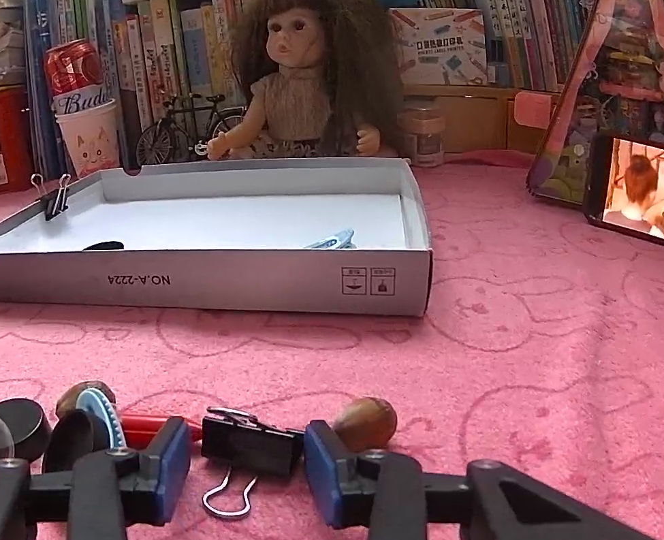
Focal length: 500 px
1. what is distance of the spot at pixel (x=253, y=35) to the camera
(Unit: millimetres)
Approx. 516mm.
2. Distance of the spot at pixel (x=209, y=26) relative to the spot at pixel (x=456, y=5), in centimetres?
Approx. 33.1cm.
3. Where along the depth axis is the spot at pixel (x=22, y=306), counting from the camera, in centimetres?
Approx. 27.3cm.
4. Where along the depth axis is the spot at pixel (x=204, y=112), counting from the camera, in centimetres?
Approx. 63.1cm.
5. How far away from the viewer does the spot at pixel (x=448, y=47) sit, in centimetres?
Approx. 57.6cm.
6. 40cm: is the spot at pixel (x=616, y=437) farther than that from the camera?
No.
